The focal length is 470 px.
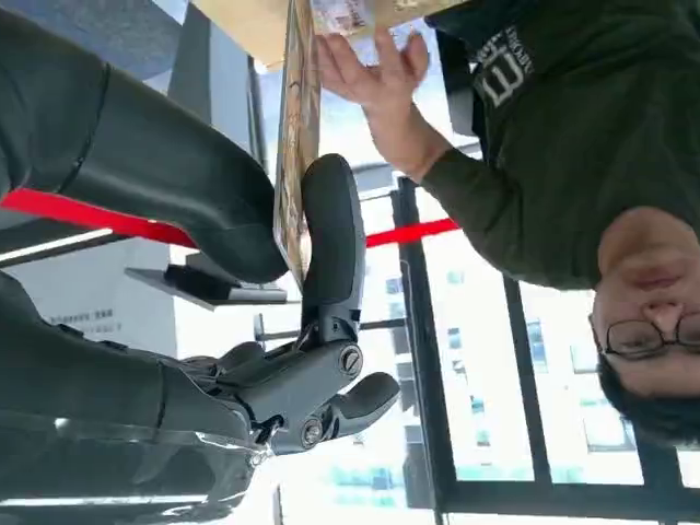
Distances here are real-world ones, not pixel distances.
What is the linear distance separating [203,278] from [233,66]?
2.250 feet

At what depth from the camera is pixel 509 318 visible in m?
3.099

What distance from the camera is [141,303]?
3232 mm

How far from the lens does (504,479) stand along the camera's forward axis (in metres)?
2.971

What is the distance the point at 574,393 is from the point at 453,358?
72.7cm

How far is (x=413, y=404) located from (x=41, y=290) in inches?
115.43

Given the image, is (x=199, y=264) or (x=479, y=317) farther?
(x=479, y=317)

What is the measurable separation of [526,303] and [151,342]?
8.216 ft

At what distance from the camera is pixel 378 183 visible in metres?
3.506

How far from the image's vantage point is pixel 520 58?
0.812m

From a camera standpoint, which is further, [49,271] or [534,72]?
[49,271]

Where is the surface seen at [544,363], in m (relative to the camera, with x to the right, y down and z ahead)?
(1.186, 0.624, 2.994)

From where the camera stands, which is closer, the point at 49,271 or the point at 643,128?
the point at 643,128

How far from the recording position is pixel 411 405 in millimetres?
3198

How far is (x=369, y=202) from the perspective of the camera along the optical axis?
3.674m

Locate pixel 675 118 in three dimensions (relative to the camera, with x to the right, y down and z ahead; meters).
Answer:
(0.468, -0.208, 0.717)

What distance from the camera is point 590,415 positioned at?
287.3 centimetres
